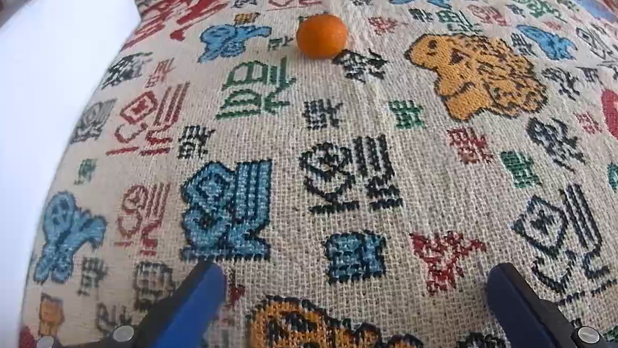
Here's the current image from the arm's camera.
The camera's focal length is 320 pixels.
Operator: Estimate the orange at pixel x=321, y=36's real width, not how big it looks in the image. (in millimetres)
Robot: 32 mm.
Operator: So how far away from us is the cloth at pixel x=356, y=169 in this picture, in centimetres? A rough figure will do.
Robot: 14 cm.
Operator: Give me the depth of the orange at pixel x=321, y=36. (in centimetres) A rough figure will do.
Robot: 18 cm.
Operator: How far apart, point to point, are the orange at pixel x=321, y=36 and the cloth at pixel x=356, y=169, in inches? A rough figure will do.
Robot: 4 in.
